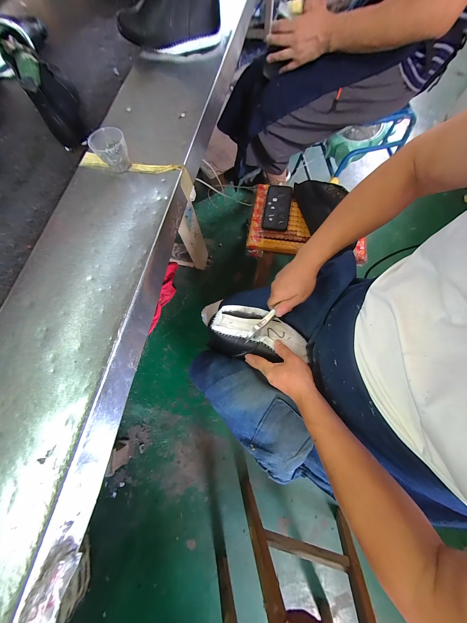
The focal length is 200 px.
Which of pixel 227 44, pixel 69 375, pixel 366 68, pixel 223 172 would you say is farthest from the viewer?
pixel 223 172

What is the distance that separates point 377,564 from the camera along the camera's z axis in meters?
0.210

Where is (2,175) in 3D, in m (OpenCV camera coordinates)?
(-0.547, -0.322, 0.481)

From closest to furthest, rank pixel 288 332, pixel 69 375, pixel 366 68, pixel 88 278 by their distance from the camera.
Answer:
pixel 69 375 < pixel 88 278 < pixel 288 332 < pixel 366 68

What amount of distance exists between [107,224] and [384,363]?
494mm

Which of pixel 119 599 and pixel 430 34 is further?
pixel 119 599

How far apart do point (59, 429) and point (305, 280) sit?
1.503 feet

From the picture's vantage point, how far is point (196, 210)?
4.077 feet

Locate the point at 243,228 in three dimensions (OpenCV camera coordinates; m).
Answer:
(0.059, -0.473, 1.152)

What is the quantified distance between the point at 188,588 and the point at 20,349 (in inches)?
42.07

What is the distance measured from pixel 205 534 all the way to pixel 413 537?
36.36 inches

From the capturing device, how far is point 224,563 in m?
0.764

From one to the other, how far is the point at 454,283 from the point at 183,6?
0.795m

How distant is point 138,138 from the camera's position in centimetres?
42.5

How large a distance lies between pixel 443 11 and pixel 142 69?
2.349 ft

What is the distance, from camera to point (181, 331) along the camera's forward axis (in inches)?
41.03

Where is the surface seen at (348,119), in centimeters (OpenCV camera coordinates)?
(39.4, -65.7, 69.6)

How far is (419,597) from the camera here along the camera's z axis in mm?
184

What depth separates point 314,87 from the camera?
0.613 m

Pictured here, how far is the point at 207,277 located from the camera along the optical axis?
3.620ft

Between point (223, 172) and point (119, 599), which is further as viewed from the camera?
point (223, 172)

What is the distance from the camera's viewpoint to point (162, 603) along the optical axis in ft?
2.437

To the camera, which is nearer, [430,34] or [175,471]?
[430,34]
